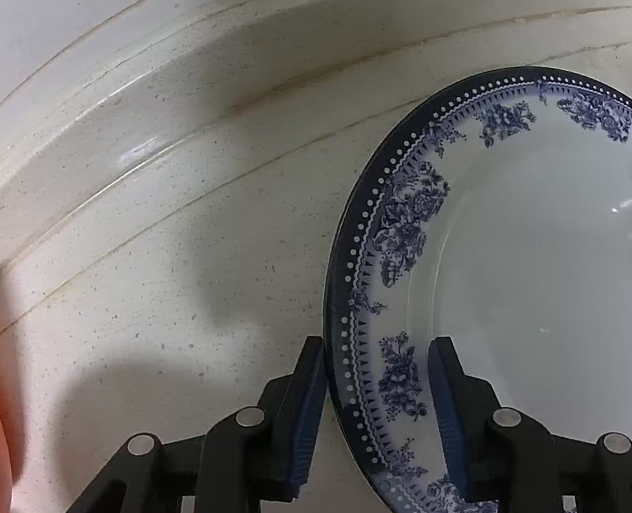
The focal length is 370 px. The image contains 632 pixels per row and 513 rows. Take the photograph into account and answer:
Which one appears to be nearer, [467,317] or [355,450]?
[355,450]

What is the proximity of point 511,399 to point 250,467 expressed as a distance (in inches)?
3.93

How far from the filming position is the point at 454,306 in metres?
0.124

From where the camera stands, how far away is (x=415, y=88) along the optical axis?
0.144 m

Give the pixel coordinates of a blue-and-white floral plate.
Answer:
(535, 302)

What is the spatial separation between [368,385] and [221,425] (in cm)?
5.0

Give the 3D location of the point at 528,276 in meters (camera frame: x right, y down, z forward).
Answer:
(0.080, 0.008, 0.125)

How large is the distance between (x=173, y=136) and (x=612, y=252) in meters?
0.200

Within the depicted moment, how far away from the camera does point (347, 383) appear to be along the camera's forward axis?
108 millimetres

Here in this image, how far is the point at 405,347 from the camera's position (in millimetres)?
115

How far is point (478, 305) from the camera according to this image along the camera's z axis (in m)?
0.124

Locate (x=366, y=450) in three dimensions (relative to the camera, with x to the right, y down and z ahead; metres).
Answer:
(0.013, 0.059, 0.101)

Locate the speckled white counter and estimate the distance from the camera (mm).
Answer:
(169, 279), 137 mm

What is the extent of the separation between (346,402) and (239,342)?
46 mm

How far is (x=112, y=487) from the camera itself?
0.190 feet

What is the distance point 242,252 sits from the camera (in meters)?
0.137

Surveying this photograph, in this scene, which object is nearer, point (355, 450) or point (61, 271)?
point (355, 450)

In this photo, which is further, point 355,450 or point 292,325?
point 292,325

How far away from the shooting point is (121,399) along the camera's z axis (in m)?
0.130
